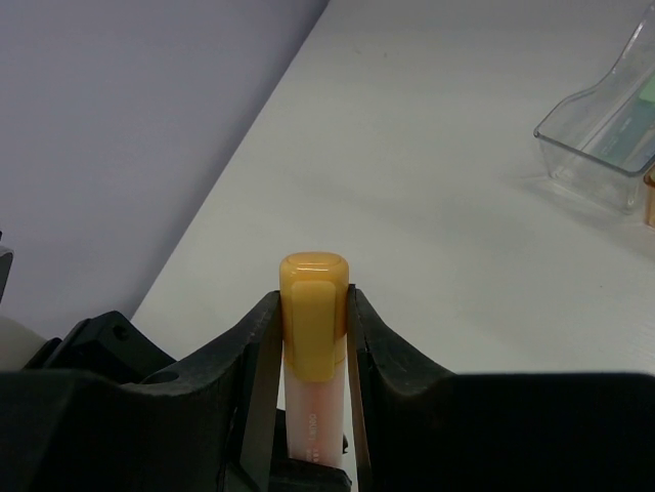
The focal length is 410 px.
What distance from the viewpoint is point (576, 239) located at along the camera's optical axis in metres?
0.317

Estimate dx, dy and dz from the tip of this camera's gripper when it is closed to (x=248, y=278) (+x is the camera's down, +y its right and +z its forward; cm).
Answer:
(1.7, -9.5, 34.9)

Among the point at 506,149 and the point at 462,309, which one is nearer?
the point at 462,309

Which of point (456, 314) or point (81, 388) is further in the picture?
point (456, 314)

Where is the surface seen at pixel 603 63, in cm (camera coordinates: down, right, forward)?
(-16.8, 24.8, 36.2)

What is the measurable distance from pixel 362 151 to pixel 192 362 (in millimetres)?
423

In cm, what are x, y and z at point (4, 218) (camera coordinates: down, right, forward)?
(-3.7, -39.5, 48.6)

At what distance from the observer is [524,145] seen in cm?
37.2

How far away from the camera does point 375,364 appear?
82mm

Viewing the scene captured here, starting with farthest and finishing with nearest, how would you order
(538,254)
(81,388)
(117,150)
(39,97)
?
(117,150) > (39,97) > (538,254) > (81,388)

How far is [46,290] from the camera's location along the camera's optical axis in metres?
0.546

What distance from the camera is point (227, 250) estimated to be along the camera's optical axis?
1.771ft

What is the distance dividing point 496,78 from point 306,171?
24.0 cm

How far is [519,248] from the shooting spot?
0.338m

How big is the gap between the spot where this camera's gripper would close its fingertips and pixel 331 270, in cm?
1.9

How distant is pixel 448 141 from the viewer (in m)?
0.419

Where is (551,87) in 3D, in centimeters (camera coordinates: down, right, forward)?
(-15.3, 21.1, 38.1)

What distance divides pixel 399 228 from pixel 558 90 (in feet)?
0.640

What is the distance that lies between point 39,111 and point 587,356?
1.986ft

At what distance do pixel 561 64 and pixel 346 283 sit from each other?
37.8 cm

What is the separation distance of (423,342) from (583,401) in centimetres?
33.1

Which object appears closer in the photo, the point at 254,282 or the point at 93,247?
the point at 254,282

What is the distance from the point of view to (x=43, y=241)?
0.522m

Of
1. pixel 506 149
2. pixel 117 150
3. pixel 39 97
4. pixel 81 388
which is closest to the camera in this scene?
pixel 81 388

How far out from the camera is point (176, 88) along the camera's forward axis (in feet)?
1.848

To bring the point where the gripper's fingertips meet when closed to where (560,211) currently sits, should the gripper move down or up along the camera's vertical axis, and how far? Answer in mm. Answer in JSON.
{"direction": "up", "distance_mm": 50}

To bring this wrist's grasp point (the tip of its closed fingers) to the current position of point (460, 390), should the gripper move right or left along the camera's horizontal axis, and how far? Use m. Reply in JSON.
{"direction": "right", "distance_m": 0.016}
